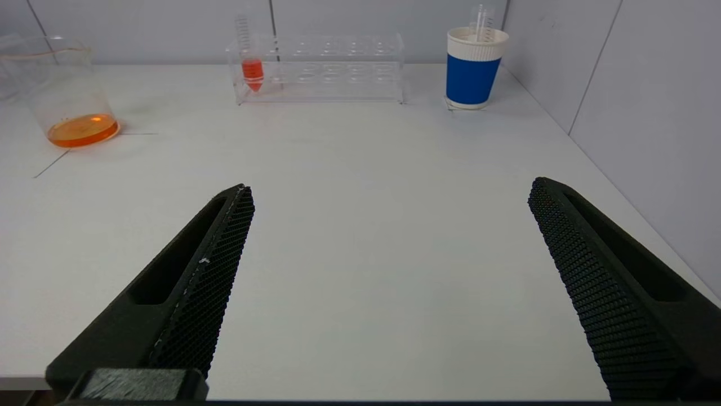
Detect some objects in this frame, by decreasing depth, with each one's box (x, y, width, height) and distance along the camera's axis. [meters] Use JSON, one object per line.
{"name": "clear test tube rack", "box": [226, 34, 177, 70], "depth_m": 0.533}
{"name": "clear plastic tube", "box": [235, 13, 29, 79], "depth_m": 0.499}
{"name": "blue paper cup", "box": [446, 27, 63, 82], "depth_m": 0.459}
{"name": "clear plastic beaker", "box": [0, 37, 119, 111], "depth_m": 0.380}

